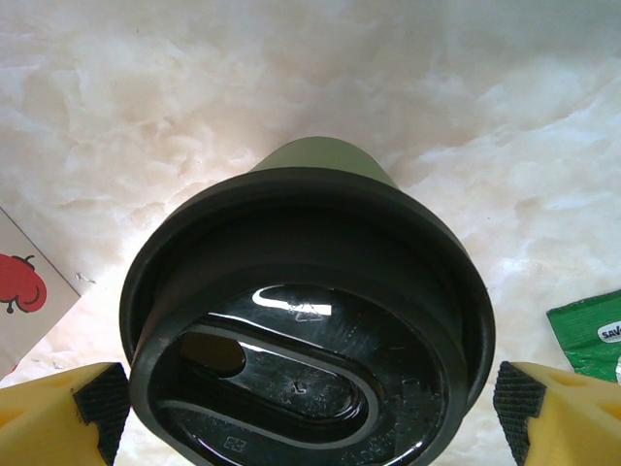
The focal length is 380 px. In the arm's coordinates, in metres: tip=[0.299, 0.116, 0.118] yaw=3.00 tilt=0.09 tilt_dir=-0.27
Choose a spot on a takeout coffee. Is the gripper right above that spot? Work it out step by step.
Takeout coffee: pixel (307, 321)
Going straight down, the gripper lands at: (313, 381)
Offset right in the picture ≈ 0.000 m
Offset up in the picture ≈ 0.023 m
Picture right, in the arm's axes = (cos(yaw), sin(yaw)) = (cos(3.00), sin(3.00)) = (-0.990, 0.141)
Picture up, in the arm's axes = (-sin(yaw), cos(yaw)) = (-0.141, -0.990)
Move = offset right × picture right + offset up × picture up = 0.000 × (-0.990, 0.141) + 0.023 × (-0.141, -0.990) = (-0.003, -0.023) m
New position = tip + move = (0.299, 0.116) + (-0.003, -0.023) = (0.296, 0.093) m
Length of the move = √((-0.003)² + (-0.023)²) = 0.023 m
Lined up (within 0.02 m)? 0.023 ≥ 0.02, so no
